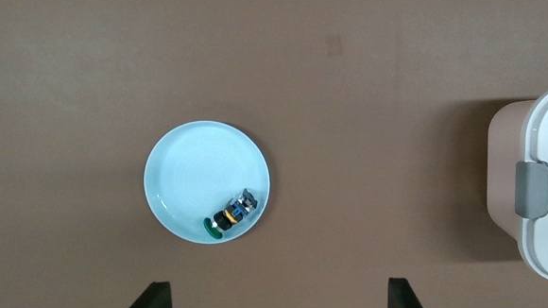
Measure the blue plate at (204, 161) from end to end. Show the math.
True size ≈ 18.4 cm
Edges: (162, 137), (250, 226)
Apparent size = √((250 - 162)² + (226 - 137)²) = 125 px
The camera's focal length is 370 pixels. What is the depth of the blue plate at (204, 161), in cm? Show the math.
Depth = focal length × true size / apparent size = 370 × 18.4 / 125 = 54.5 cm
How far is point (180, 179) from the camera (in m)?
0.554
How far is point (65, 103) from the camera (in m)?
0.540
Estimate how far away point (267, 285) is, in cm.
58.1
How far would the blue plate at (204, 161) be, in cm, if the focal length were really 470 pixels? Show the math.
Depth = focal length × true size / apparent size = 470 × 18.4 / 125 = 69.2 cm
